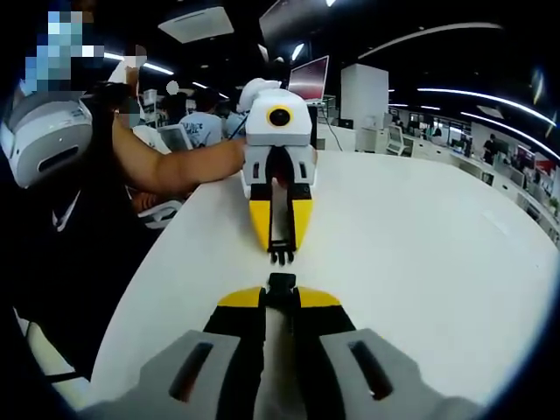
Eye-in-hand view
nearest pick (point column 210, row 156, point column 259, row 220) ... Point column 259, row 220.
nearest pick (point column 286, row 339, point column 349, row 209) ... Point column 286, row 339.
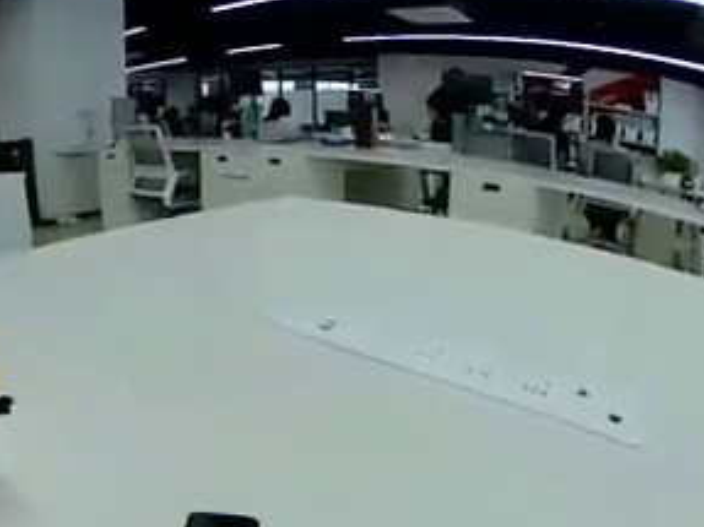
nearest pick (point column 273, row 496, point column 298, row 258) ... Point column 273, row 496.
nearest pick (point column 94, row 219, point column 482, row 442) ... Point column 482, row 442.
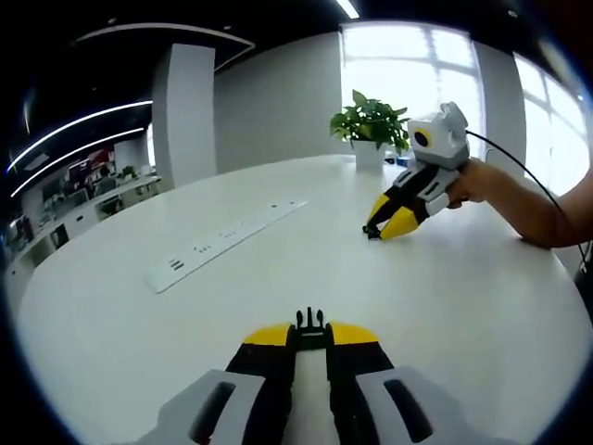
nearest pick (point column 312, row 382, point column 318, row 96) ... Point column 312, row 382.
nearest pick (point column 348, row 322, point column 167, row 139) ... Point column 348, row 322.
